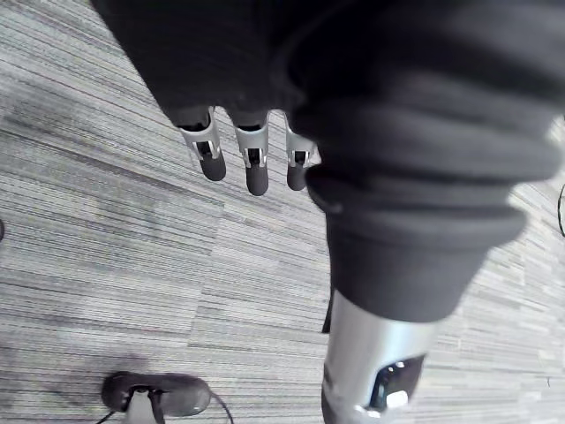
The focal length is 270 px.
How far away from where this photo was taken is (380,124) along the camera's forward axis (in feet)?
0.191

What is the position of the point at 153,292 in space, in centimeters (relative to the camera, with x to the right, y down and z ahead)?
(-27.3, 14.2, 53.4)

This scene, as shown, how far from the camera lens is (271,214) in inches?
25.78

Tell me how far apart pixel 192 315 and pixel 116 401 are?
0.181 metres

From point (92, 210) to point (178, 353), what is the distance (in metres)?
0.327

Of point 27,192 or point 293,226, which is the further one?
point 293,226

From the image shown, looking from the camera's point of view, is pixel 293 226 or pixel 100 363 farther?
pixel 293 226

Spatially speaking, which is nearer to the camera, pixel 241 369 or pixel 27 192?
pixel 27 192

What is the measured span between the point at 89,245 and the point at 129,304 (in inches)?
5.19

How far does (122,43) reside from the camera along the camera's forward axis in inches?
3.11

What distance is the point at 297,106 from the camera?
0.076 meters

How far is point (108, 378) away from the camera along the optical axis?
49.9cm

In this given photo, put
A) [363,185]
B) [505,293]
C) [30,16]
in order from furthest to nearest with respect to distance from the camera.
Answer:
1. [505,293]
2. [30,16]
3. [363,185]

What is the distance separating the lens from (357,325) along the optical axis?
8.2cm

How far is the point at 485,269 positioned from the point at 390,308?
135.7cm

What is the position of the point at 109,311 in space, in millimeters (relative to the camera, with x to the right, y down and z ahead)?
(-337, 168, 502)

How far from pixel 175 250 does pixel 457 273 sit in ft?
1.839

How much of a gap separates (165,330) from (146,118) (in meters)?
0.426

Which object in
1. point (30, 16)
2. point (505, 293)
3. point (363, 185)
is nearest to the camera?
point (363, 185)

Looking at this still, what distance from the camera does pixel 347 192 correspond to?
0.070 m

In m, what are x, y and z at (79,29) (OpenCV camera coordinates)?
(-0.385, -0.350, 0.483)

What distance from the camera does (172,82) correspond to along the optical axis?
90mm

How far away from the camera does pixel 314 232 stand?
717 mm
